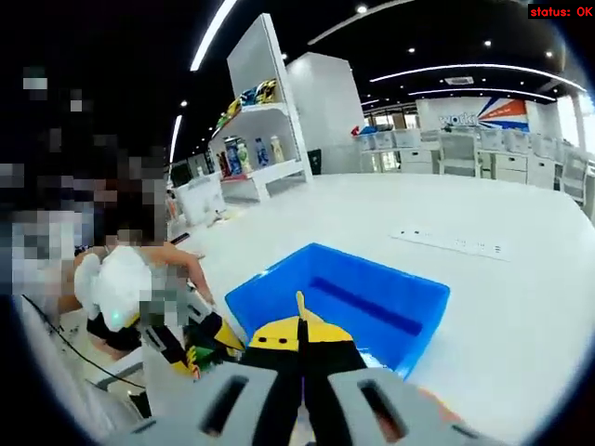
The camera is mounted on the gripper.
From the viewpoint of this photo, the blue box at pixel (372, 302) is 25 cm away.
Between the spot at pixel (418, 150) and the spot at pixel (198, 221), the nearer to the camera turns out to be the spot at pixel (198, 221).
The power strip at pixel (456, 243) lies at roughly 32 cm from the camera.
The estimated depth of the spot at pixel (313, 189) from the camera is 102 cm.
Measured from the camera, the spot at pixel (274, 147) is 113 cm away.
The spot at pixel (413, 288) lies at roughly 19 cm from the camera.
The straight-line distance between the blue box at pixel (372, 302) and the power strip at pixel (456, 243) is 23 cm.
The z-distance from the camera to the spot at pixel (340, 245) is 44 cm.
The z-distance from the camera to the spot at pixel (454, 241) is 33 cm.
